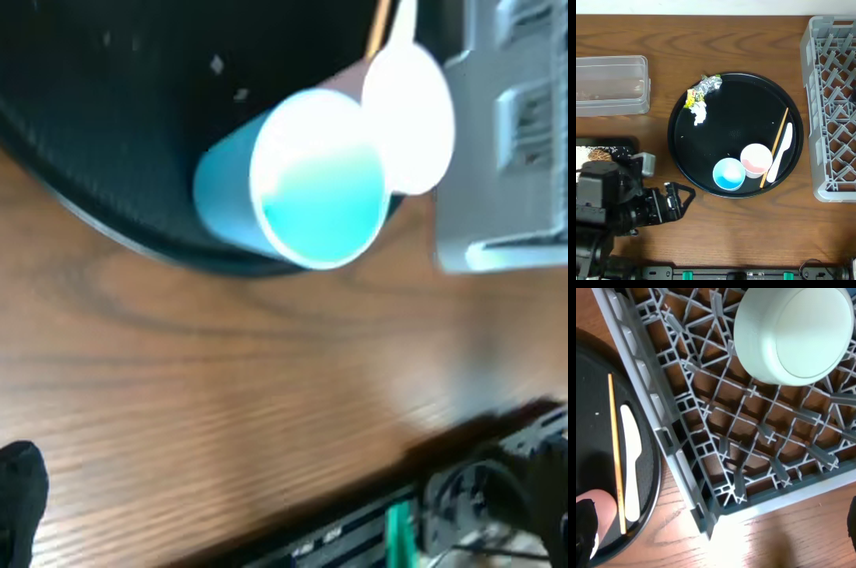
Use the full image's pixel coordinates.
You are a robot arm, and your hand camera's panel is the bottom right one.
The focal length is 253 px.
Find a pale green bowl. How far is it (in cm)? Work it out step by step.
Position in the image: (794, 331)
Endpoints: (733, 337), (851, 337)
Apparent size = 851 - 733 = 118 px
Physical size ≈ 11.1 cm
Distance = focal length * physical size / apparent size = 253 * 11.1 / 118 = 23.8 cm
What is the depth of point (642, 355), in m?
0.289
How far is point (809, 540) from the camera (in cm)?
38.6
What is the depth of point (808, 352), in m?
0.231
